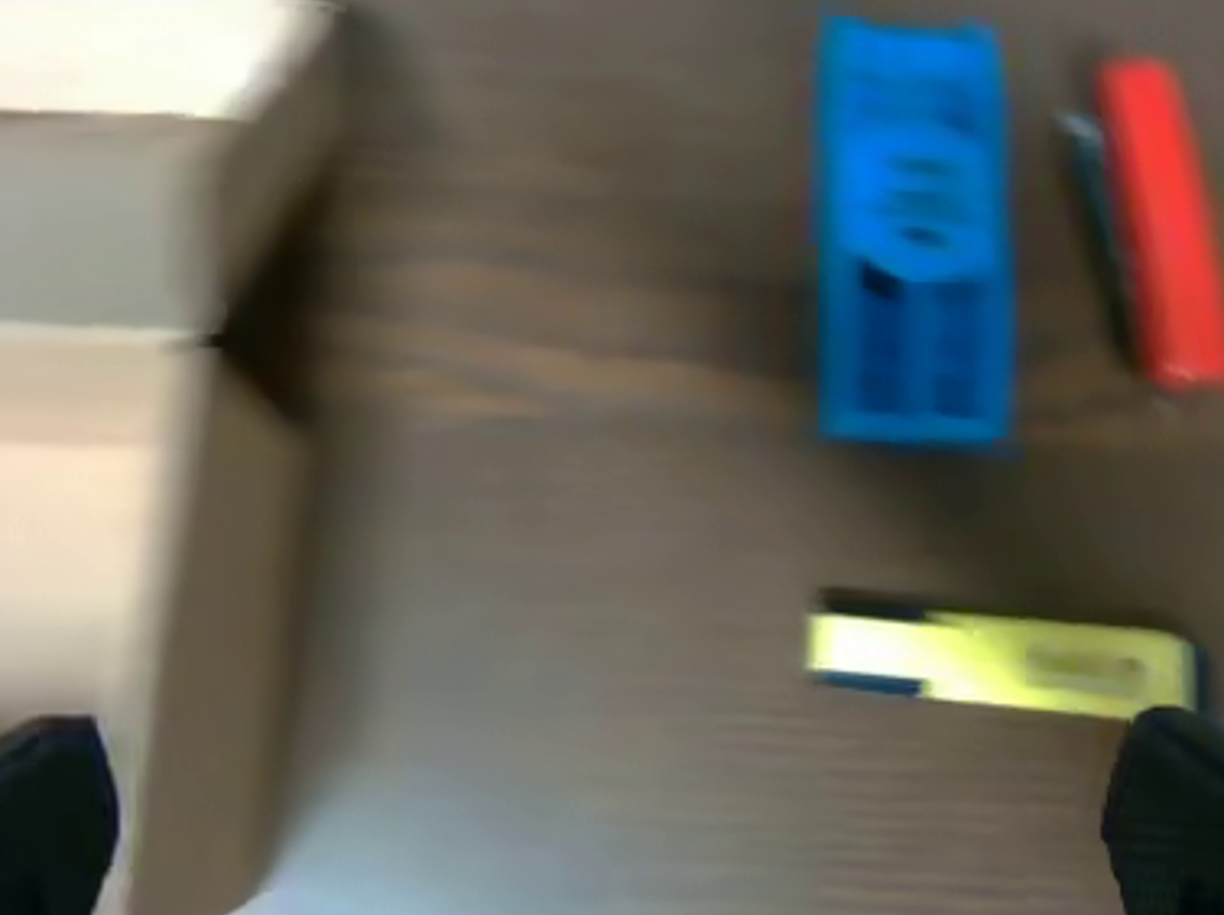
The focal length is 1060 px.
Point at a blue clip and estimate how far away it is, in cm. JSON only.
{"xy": [913, 225], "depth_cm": 32.4}
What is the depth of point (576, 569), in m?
0.324
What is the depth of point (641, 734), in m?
0.312
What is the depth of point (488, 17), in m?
0.373
